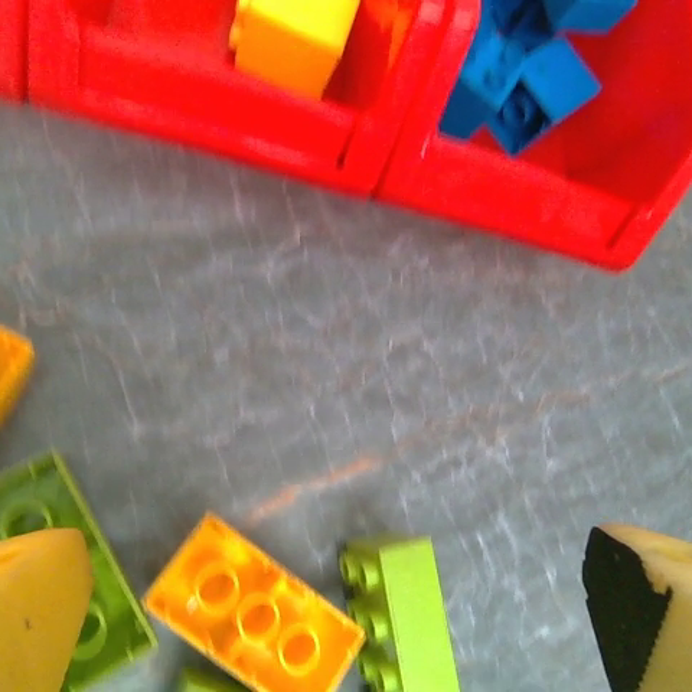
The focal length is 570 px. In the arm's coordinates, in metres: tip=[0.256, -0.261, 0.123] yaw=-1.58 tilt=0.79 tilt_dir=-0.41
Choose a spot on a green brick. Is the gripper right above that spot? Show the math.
Green brick: at (36, 512)
Where the gripper would land: (228, 531)
Offset right in the picture ≈ -0.055 m
Offset up in the picture ≈ 0.006 m
Picture right, in the arm's axes = (cos(yaw), sin(yaw)) = (cos(-1.58), sin(-1.58)) = (-0.009, -1.000)
Picture up, in the arm's axes = (-sin(yaw), cos(yaw)) = (1.000, -0.009)
Move = offset right × picture right + offset up × picture up = -0.055 × (-0.009, -1.000) + 0.006 × (1.000, -0.009) = (0.006, 0.055) m
New position = tip + move = (0.256, -0.261) + (0.006, 0.055) = (0.262, -0.206) m
Distance to move = √(0.006² + 0.055²) = 0.055 m
Lined up (within 0.02 m)? 0.055 ≥ 0.02, so no
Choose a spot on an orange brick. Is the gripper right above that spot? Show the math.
Orange brick: at (253, 606)
Where the gripper would land: (228, 531)
Offset right in the picture ≈ 0.008 m
Offset up in the picture ≈ -0.022 m
Picture right, in the arm's axes = (cos(yaw), sin(yaw)) = (cos(-1.58), sin(-1.58)) = (-0.009, -1.000)
Picture up, in the arm's axes = (-sin(yaw), cos(yaw)) = (1.000, -0.009)
Move = offset right × picture right + offset up × picture up = 0.008 × (-0.009, -1.000) + (-0.022) × (1.000, -0.009) = (-0.022, -0.008) m
New position = tip + move = (0.256, -0.261) + (-0.022, -0.008) = (0.234, -0.269) m
Distance to move = √((-0.022)² + (-0.008)²) = 0.023 m
Lined up (within 0.02 m)? 0.023 ≥ 0.02, so no
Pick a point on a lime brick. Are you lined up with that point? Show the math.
Lime brick: at (401, 617)
Where the gripper would land: (228, 531)
Offset right in the picture ≈ 0.053 m
Offset up in the picture ≈ -0.027 m
Picture right, in the arm's axes = (cos(yaw), sin(yaw)) = (cos(-1.58), sin(-1.58)) = (-0.009, -1.000)
Picture up, in the arm's axes = (-sin(yaw), cos(yaw)) = (1.000, -0.009)
Move = offset right × picture right + offset up × picture up = 0.053 × (-0.009, -1.000) + (-0.027) × (1.000, -0.009) = (-0.027, -0.053) m
New position = tip + move = (0.256, -0.261) + (-0.027, -0.053) = (0.229, -0.314) m
Distance to move = √((-0.027)² + (-0.053)²) = 0.059 m
Lined up (within 0.02 m)? 0.059 ≥ 0.02, so no
